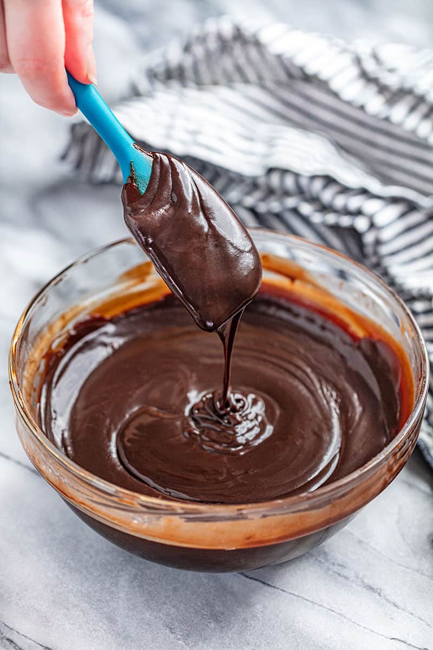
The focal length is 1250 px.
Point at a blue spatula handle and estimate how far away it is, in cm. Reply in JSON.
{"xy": [112, 133], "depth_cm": 56.1}
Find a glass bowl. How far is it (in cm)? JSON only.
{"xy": [208, 521], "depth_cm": 50.9}
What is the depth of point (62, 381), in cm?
63.8
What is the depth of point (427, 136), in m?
0.77
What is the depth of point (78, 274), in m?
0.66
